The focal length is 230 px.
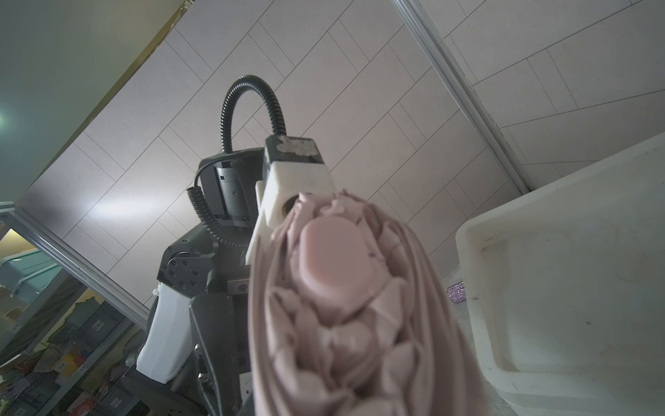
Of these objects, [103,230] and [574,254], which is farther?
[103,230]

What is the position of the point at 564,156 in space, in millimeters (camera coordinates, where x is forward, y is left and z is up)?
(518, -537, 130)

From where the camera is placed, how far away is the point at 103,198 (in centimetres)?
62.2

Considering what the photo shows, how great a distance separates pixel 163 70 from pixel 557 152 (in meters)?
0.954

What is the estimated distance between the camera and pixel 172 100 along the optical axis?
0.597 m

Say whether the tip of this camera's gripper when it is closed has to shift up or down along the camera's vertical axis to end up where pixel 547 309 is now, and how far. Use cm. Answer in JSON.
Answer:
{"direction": "down", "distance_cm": 3.2}

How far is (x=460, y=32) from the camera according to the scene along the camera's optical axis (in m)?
0.518

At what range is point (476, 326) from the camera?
258 mm

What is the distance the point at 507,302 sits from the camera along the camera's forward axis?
0.859ft

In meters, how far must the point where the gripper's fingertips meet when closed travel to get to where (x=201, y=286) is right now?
0.202

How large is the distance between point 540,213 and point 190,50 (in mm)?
768

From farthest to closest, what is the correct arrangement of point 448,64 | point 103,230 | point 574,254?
point 103,230 → point 448,64 → point 574,254

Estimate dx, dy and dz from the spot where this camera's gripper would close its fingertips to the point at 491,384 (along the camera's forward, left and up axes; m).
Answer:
(0.121, -0.157, -0.093)

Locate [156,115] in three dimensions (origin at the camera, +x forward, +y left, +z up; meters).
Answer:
(0.600, 0.430, 0.248)

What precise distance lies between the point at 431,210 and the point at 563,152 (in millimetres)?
296

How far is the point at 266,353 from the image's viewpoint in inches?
2.43

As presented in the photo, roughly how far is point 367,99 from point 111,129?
2.185 ft

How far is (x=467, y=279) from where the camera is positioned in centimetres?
29.4

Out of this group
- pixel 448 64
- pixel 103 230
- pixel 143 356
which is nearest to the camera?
pixel 143 356

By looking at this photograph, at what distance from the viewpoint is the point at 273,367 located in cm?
6.0

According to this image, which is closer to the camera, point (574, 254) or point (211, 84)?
point (574, 254)

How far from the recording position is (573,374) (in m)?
0.180

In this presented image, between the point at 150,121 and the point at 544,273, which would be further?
the point at 150,121

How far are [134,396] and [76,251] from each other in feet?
1.771

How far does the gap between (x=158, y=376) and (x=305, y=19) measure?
74.1cm

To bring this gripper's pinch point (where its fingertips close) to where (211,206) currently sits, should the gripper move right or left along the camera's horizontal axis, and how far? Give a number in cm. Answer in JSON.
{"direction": "left", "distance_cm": 11.3}

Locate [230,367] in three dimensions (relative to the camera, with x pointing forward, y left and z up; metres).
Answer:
(0.135, 0.054, -0.080)
